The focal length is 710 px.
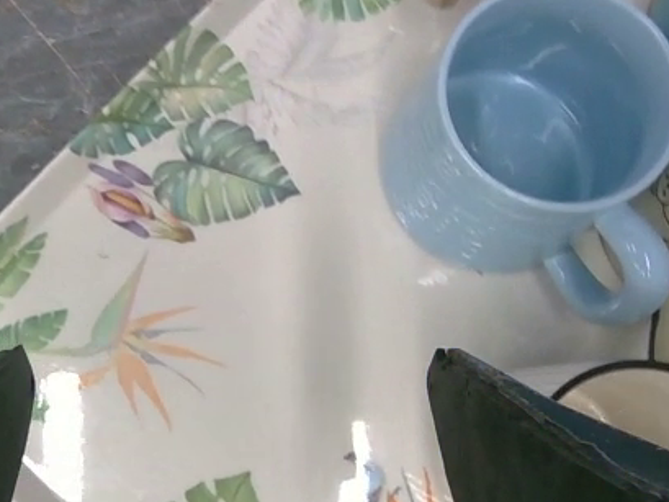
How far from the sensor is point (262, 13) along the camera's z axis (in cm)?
36.5

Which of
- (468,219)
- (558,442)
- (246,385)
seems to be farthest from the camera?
(246,385)

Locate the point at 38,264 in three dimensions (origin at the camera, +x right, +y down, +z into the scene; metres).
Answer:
(-0.143, 0.006, 0.327)

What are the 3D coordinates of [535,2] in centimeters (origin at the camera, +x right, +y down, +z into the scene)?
(7.5, -9.5, 28.8)

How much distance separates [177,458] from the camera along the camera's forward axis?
1.029 ft

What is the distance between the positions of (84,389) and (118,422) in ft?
0.07

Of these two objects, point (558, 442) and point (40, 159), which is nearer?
point (558, 442)

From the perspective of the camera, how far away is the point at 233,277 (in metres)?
0.33

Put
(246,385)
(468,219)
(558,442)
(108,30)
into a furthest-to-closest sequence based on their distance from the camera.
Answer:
(108,30), (246,385), (468,219), (558,442)

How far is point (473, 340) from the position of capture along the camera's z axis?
337mm

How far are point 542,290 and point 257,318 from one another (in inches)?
5.25

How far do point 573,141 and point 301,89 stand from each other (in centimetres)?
13.1

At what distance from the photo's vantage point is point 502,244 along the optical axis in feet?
0.98

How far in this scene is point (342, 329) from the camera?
332 mm

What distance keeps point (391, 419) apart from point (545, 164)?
141mm

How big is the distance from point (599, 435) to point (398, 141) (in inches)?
9.06

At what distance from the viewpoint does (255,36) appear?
1.187 ft

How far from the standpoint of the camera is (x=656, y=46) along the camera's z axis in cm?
28.1

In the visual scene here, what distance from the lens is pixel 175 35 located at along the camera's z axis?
1.194 ft

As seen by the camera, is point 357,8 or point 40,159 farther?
point 357,8

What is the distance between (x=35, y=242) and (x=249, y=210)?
106 millimetres

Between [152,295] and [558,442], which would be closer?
[558,442]

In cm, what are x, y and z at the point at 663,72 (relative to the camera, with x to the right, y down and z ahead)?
(11.9, -6.5, 28.1)
